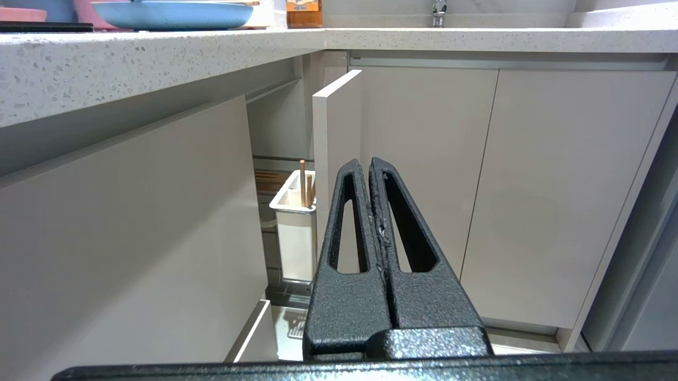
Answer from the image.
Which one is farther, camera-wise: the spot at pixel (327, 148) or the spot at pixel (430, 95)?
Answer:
spot at pixel (430, 95)
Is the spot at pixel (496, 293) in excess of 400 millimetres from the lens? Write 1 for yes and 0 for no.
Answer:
1
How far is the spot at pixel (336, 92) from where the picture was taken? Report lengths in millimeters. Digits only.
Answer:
482
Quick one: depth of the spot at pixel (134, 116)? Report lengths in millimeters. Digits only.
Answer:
319
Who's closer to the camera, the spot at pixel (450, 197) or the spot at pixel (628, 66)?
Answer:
spot at pixel (628, 66)
